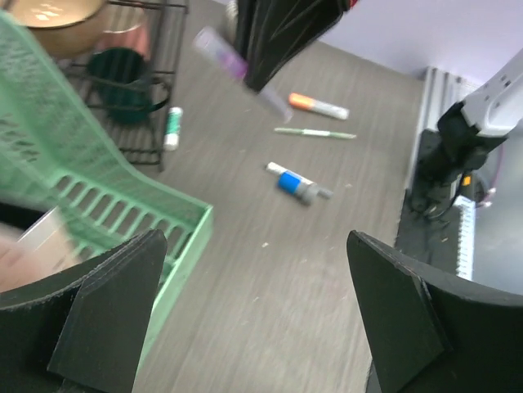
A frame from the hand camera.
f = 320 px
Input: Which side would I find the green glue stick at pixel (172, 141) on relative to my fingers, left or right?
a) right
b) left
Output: b)
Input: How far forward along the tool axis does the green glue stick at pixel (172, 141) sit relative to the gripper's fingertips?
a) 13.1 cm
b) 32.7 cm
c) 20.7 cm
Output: b)
